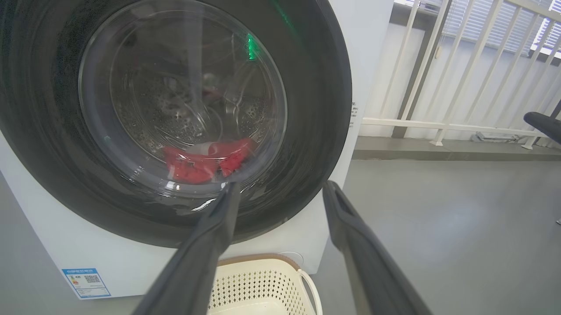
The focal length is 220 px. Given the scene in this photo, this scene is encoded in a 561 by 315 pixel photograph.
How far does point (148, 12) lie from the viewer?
27.3cm

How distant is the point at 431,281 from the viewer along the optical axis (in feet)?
2.051

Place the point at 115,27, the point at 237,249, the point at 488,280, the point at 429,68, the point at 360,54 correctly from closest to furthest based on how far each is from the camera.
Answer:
the point at 115,27 → the point at 360,54 → the point at 237,249 → the point at 488,280 → the point at 429,68

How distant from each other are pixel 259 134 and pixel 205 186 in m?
0.147

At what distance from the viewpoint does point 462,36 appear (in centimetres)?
116.9

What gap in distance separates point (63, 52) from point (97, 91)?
0.222 ft

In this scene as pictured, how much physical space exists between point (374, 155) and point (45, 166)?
1.392 metres

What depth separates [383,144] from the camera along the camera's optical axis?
1.392 meters

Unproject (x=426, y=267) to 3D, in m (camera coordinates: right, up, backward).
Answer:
(0.470, -0.372, -0.669)

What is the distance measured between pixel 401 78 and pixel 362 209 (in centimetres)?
94.7

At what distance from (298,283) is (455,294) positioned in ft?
1.647

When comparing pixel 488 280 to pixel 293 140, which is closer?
pixel 293 140

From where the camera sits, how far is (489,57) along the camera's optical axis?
4.112 ft

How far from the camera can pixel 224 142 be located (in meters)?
0.439

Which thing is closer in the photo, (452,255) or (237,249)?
(237,249)

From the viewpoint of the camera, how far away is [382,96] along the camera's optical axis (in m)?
1.386

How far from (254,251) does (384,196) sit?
74.0cm

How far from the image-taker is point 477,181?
119.2 centimetres

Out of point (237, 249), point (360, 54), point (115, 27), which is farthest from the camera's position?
point (237, 249)

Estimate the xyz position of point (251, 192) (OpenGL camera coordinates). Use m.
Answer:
(-0.052, -0.076, -0.394)

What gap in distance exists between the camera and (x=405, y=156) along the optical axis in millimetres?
1378

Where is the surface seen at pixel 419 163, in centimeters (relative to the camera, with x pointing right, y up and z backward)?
(87.2, -7.5, -132.6)

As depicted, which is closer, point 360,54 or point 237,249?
point 360,54
